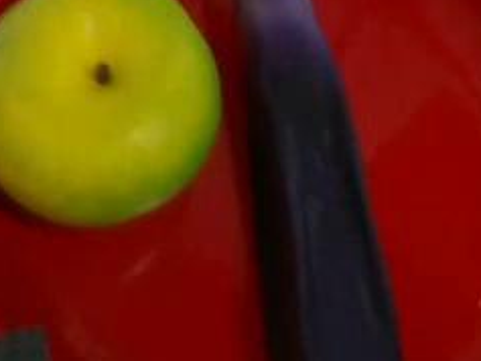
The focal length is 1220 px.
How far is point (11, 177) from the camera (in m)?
0.381
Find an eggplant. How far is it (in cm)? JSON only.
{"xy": [327, 293], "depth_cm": 38.6}
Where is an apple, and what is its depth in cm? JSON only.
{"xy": [92, 90], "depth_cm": 37.5}
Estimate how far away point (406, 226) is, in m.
0.436
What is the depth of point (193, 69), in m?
0.383
